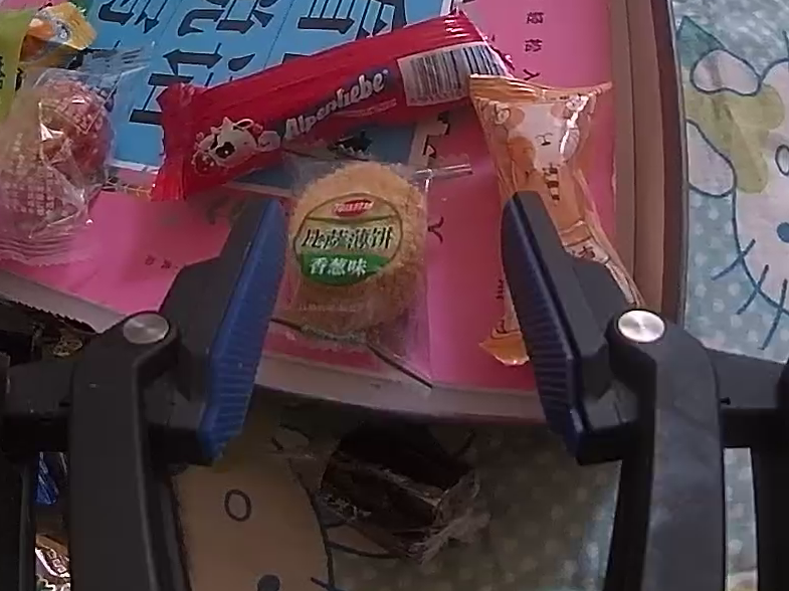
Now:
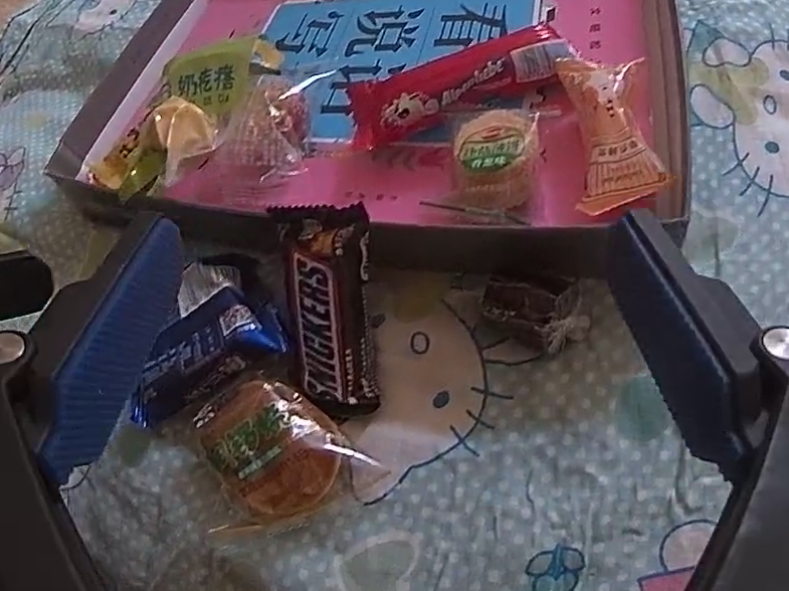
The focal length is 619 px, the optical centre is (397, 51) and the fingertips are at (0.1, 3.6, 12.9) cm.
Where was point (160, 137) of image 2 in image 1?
out of view
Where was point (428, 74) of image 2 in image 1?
[270, 87]
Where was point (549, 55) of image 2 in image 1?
[459, 67]
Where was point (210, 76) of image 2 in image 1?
out of view
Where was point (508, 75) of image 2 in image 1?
[391, 96]
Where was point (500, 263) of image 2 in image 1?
[353, 425]
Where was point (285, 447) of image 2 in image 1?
out of view
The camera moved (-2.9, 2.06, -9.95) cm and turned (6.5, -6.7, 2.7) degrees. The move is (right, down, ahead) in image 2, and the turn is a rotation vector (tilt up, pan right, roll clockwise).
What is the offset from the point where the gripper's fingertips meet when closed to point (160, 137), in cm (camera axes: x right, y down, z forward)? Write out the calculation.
Same point in image 1: out of view, so can't triangulate
Depth by eye ≈ 25.5 cm
Right of the camera ≈ -10.4 cm
Down from the camera ≈ 3.7 cm
From the fingertips = (right, down, depth) − fingertips = (-10.4, 3.7, 25.5) − (0.1, 3.6, 12.9) = (-10.5, 0.1, 12.6) cm
Would the fingertips close on that exact spot? no
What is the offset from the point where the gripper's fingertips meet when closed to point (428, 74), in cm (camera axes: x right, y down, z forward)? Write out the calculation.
Same point in image 1: (270, 87)
Lens distortion: small
Without the rotation = (270, 87) rotated by (-6.5, 6.7, -2.7) degrees = (346, 161)
Shift in y = 161 − 74 = 87 px
Pixels from centre = 161 − 51 = 110 px
Depth = (focal length × move down − pixels from centre × move ahead) ÷ shift = (619 × 2.06 − 110 × (-9.95)) ÷ 87 = (1275.14 − (-1094.5)) ÷ 87 = 2369.64 ÷ 87 = 27.2 cm
Right of the camera = (x − centre x) × depth ÷ focal length = (428 − 397) × 27.2 ÷ 619 = 1.4 cm
Down from the camera = (y − centre y) × depth ÷ focal length = (74 − 51) × 27.2 ÷ 619 = 1.0 cm
From the fingertips = (right, down, depth) − fingertips = (1.4, 1.0, 27.2) − (0.1, 3.6, 12.9) = (1.3, -2.6, 14.3) cm
Would the fingertips close on that exact spot? no
